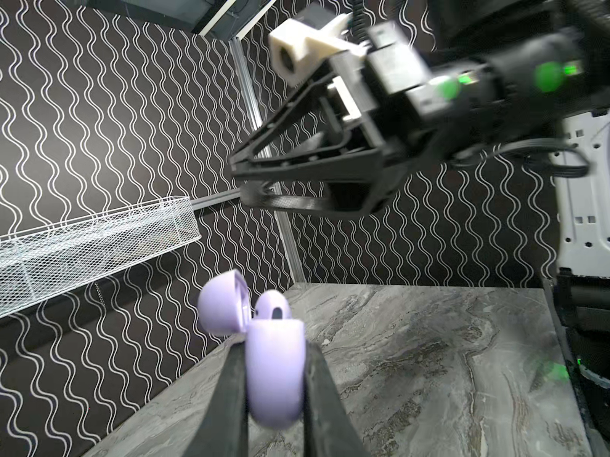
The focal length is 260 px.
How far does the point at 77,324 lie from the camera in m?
0.52

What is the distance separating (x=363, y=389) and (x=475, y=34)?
49.8 cm

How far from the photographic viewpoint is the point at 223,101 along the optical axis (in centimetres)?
91.6

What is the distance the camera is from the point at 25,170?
0.47 metres

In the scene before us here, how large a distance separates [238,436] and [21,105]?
0.78m

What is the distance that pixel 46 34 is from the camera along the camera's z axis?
1.710ft

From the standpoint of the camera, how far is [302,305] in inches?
33.67

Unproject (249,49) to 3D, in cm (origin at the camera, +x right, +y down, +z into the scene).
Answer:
(-21.8, -65.4, 94.7)

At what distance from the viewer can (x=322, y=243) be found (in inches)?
39.53

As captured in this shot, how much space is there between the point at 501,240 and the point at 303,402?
30.62 inches

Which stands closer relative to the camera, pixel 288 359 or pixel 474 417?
pixel 288 359

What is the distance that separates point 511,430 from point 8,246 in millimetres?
767

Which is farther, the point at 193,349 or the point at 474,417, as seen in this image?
the point at 193,349

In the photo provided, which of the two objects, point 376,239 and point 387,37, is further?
point 376,239

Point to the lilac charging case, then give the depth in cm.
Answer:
(276, 376), 7.7 cm

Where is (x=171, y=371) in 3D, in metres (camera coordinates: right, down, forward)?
(-0.360, 0.357, 0.669)

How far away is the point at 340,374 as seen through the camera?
1.745 ft

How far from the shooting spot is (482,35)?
0.518 ft
